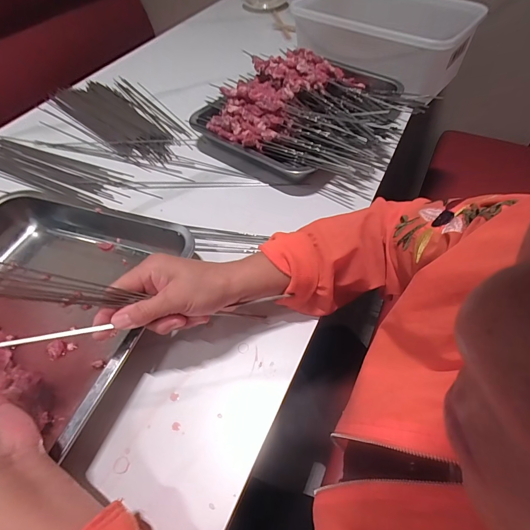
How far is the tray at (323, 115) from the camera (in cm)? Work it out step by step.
Edge pixels: (227, 82), (386, 160)
Physical size: about 31.2 cm
Apparent size = sqrt((386 - 227)^2 + (160 - 82)^2) = 177 px
Focal length: about 320 px
Distance = focal length * physical size / apparent size = 320 * 31.2 / 177 = 56.4 cm
